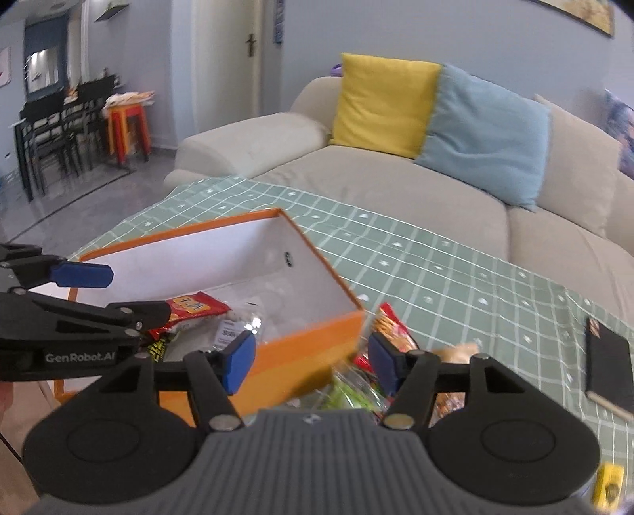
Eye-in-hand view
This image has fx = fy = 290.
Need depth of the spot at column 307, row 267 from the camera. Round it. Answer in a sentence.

The camera sees the spot at column 307, row 267 at a depth of 37 centimetres.

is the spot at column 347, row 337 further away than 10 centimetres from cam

Yes.

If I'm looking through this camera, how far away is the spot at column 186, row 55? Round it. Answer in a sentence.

The spot at column 186, row 55 is at a depth of 170 centimetres.

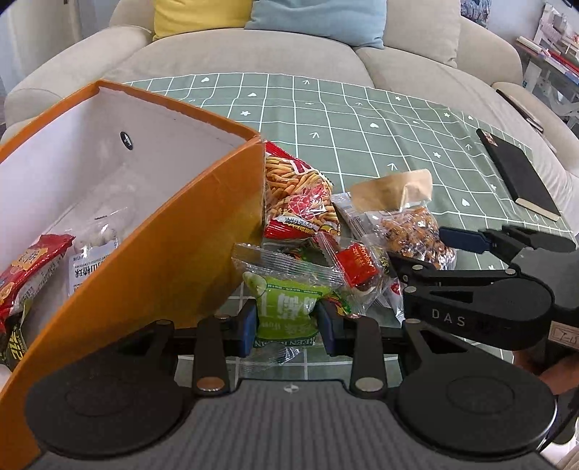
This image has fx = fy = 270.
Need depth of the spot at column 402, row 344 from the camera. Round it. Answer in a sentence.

The camera sees the spot at column 402, row 344 at a depth of 9 centimetres.

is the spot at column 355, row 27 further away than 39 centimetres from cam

Yes.

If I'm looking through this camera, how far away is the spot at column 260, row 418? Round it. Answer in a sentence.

The spot at column 260, row 418 is at a depth of 5 centimetres.

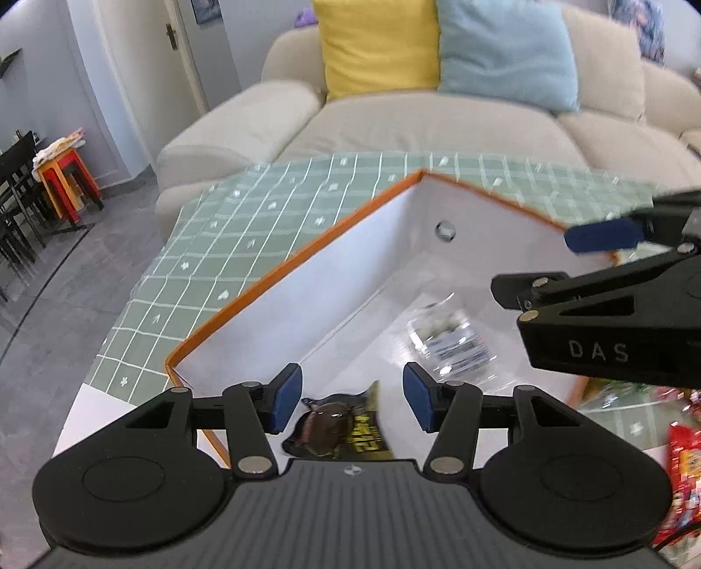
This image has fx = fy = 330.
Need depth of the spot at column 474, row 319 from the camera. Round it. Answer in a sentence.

The camera sees the spot at column 474, row 319 at a depth of 31 centimetres.

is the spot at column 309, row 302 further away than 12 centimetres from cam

Yes.

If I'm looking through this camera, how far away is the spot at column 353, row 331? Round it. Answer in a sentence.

The spot at column 353, row 331 is at a depth of 33 centimetres.

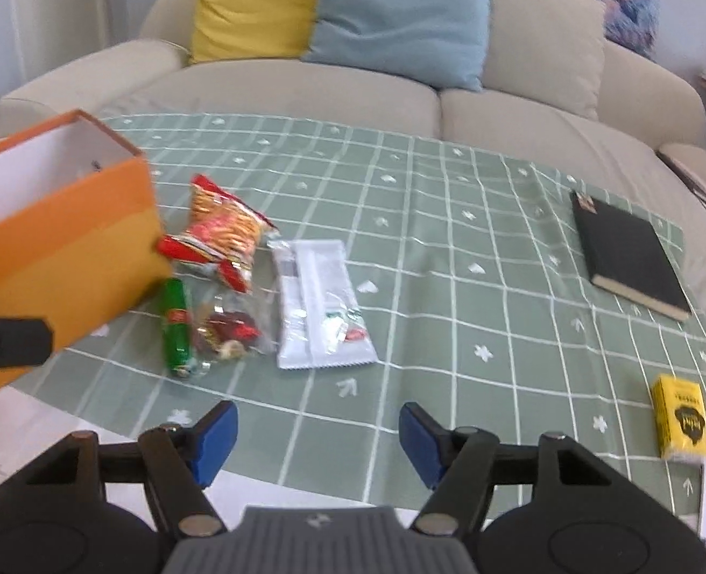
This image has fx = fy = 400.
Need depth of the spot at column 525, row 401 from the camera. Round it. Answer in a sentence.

The camera sees the spot at column 525, row 401 at a depth of 25 centimetres.

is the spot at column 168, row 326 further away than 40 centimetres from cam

No.

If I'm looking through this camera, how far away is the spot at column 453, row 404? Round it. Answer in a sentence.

The spot at column 453, row 404 is at a depth of 25 centimetres.

